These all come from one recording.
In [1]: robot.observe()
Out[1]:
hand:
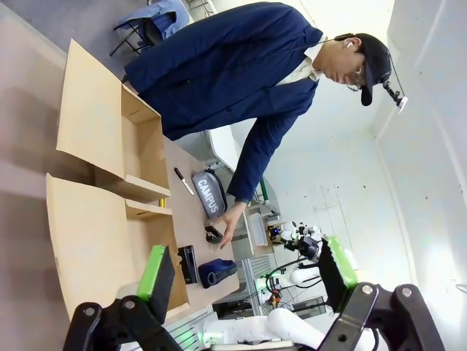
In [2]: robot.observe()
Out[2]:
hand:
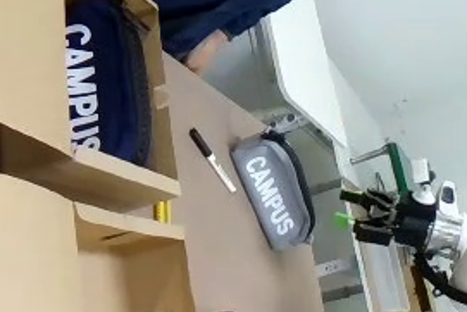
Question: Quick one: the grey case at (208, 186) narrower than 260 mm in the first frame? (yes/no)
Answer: Yes

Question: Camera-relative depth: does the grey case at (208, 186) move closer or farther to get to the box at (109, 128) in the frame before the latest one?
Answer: closer

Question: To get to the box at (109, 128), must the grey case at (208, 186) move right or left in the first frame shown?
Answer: left

